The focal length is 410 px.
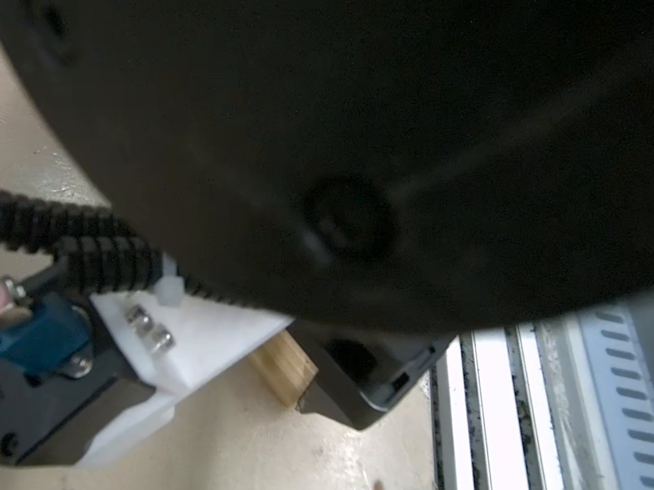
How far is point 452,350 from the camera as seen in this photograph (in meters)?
0.26

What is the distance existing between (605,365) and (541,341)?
38 millimetres

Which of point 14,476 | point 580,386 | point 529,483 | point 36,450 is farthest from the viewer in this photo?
point 580,386

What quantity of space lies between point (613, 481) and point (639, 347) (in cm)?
8.6

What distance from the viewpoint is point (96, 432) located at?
92 mm

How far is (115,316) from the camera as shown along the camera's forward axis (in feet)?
0.31

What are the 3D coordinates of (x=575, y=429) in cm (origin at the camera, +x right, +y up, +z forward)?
(13.2, -9.5, 25.9)

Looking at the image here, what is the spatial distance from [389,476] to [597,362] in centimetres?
15.3

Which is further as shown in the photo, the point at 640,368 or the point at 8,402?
the point at 640,368

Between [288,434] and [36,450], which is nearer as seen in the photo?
[36,450]

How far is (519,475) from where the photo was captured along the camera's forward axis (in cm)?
24.0

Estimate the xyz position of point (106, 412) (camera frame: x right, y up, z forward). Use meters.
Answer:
(-0.054, -0.038, 0.091)

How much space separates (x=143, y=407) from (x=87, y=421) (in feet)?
0.05

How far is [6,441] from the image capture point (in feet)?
0.27

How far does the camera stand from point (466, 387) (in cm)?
25.7

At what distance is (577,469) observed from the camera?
247 millimetres

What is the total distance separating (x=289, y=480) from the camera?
19.8cm

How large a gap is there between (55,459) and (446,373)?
21.3 cm

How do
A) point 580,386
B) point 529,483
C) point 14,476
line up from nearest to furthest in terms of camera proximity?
point 14,476, point 529,483, point 580,386

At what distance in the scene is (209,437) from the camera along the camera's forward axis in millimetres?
194

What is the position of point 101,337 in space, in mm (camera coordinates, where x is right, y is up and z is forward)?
(-56, -22, 92)

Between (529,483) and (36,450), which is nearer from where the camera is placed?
(36,450)
